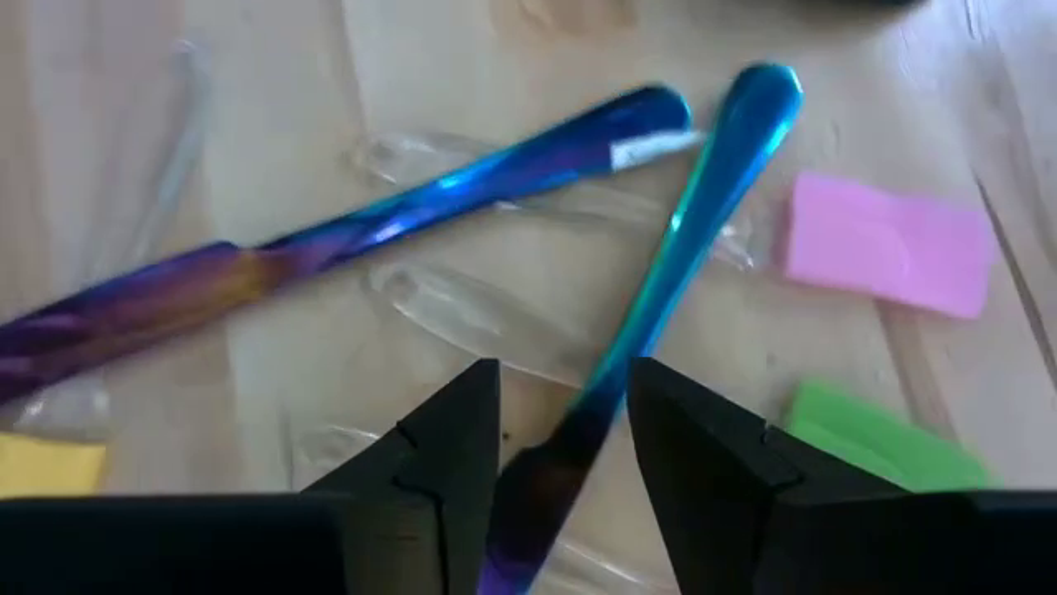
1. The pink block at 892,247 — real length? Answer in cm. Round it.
6 cm.
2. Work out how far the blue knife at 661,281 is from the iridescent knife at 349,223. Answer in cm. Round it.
9 cm.
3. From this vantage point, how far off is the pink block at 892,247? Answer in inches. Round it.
6 in.
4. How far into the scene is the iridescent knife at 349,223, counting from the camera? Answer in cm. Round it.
14 cm.
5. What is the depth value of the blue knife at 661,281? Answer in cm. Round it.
15 cm.
